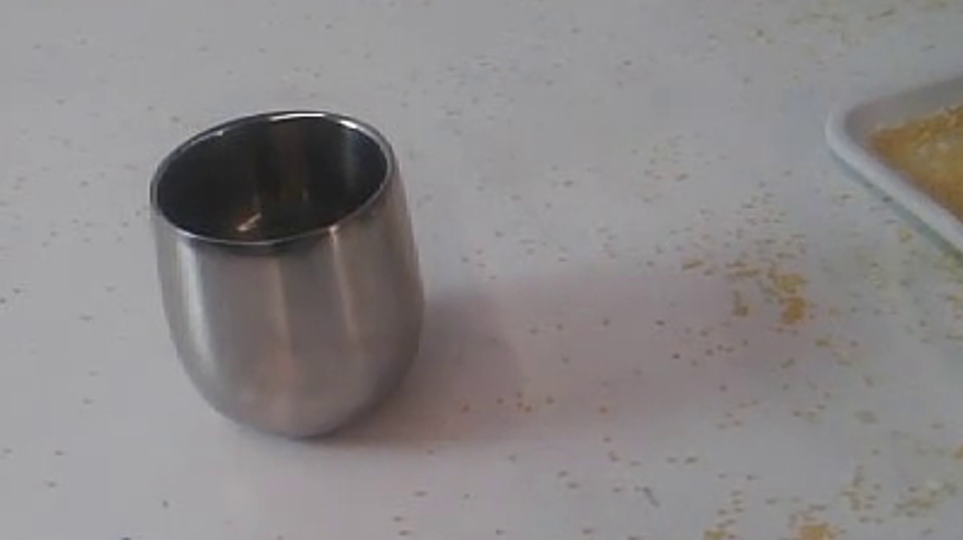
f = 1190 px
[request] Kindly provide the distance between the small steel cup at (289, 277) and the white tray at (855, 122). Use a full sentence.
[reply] As the crow flies, the small steel cup at (289, 277) to the white tray at (855, 122) is 0.252 m.
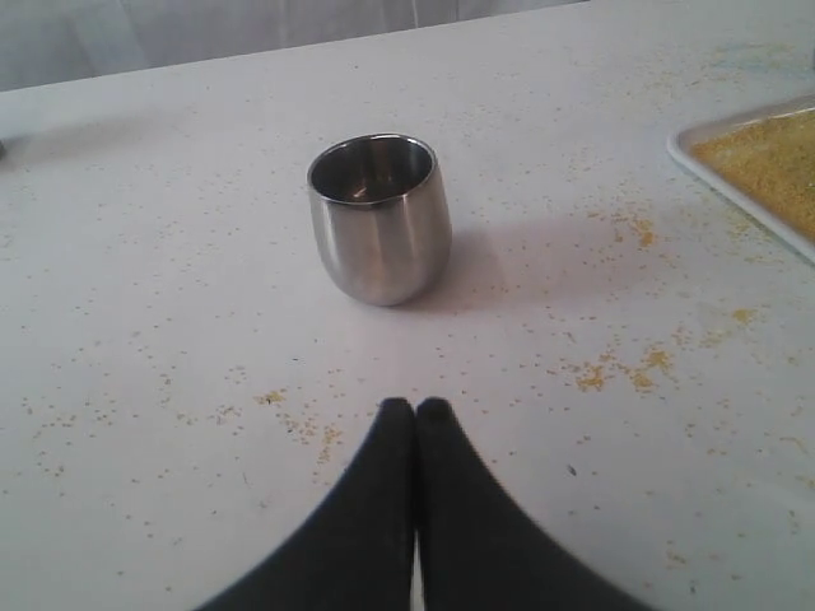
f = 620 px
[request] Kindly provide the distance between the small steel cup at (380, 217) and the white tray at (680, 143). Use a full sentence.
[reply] As the crow flies, the small steel cup at (380, 217) to the white tray at (680, 143) is 0.252 m.
